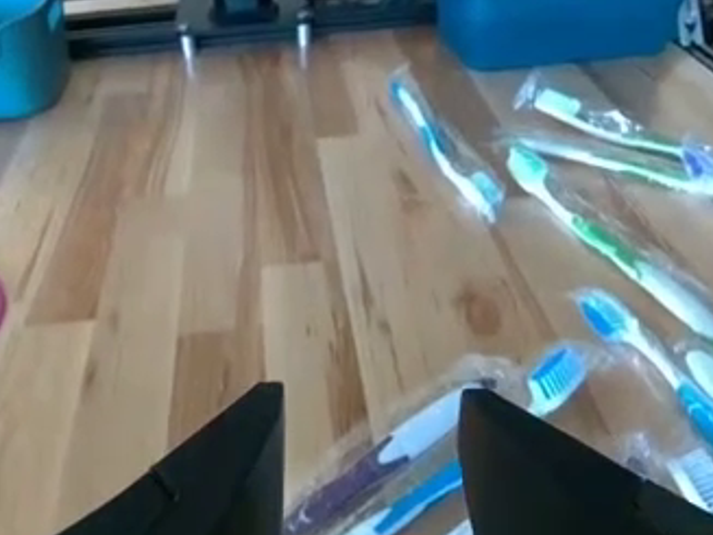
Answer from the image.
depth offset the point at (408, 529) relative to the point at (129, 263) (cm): -14.1
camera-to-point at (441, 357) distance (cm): 33.3
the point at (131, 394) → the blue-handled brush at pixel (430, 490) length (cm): 14.4
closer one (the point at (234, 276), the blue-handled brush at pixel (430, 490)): blue-handled brush at pixel (430, 490)
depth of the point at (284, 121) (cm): 53.6
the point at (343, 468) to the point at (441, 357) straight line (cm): 7.9
